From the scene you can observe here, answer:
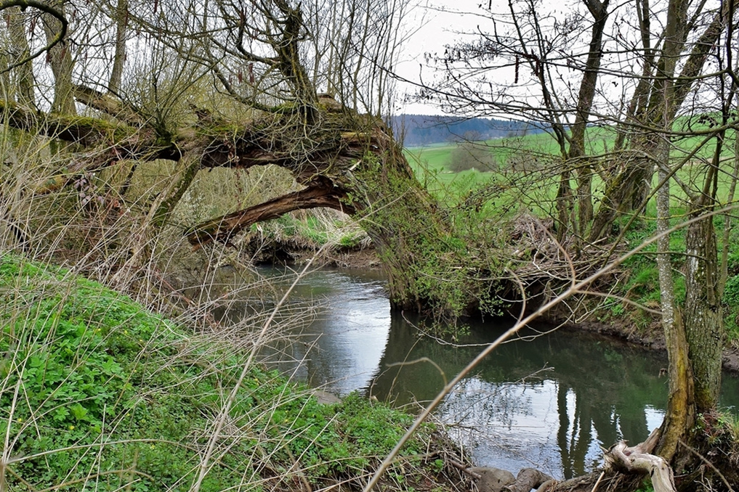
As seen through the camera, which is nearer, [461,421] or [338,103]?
[461,421]

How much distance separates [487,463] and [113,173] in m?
6.28

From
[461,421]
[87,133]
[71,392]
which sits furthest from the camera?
[87,133]

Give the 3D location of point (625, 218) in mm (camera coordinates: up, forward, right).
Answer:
(373, 9921, 3564)

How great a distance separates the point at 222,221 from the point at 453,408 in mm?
4858

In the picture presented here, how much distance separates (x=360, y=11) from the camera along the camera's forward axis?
35.8ft

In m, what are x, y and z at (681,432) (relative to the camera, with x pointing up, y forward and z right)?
(-1.69, 6.26, 2.78)

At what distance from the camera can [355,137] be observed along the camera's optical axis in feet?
36.5

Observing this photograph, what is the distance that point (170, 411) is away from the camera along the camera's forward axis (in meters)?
4.32

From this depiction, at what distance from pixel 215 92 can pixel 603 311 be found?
29.5 feet

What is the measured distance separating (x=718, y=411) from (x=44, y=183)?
6.76 meters

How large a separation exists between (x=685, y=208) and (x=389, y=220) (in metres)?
5.56

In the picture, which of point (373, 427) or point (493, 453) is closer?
point (373, 427)

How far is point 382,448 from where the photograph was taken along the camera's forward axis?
5.78 metres

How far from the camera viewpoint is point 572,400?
10.4 m

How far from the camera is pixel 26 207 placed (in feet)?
17.9

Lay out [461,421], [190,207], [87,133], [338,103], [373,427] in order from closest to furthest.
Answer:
1. [373,427]
2. [461,421]
3. [87,133]
4. [338,103]
5. [190,207]

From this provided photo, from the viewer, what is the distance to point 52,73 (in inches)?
359

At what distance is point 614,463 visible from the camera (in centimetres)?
596

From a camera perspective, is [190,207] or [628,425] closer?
[628,425]

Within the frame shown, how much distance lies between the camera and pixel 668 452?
20.4 ft

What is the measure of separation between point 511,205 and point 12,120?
6.51 m

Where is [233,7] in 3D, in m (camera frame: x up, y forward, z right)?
(3.45, 9.60, -1.99)
